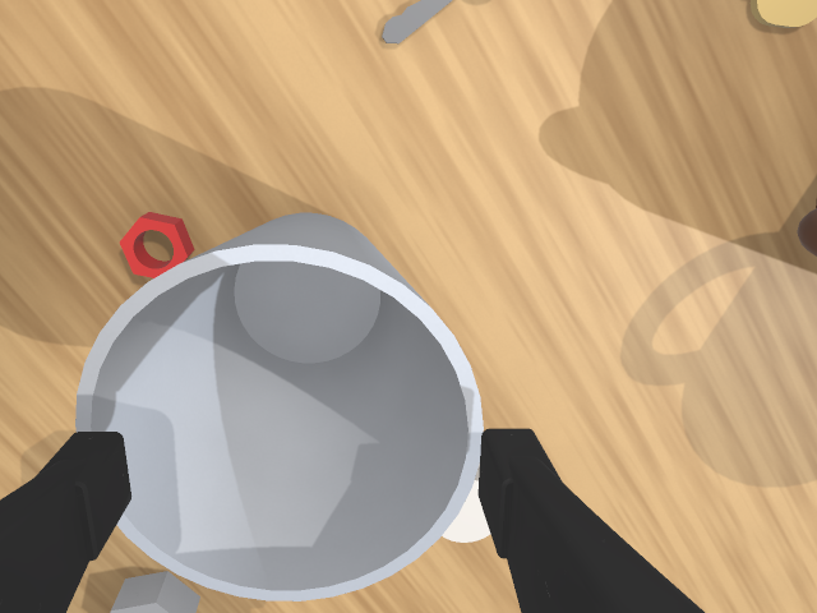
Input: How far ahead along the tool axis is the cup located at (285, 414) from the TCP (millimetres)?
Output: Estimated 72 millimetres.
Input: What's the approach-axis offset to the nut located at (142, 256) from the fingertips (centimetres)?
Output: Approximately 10.0 centimetres.
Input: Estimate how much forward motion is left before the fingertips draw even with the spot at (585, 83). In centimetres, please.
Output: About 10.6 centimetres.
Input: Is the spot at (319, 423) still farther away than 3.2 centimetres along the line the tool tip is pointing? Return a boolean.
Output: true
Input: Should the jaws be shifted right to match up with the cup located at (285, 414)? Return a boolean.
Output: false
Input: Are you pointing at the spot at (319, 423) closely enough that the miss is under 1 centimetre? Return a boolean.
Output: false
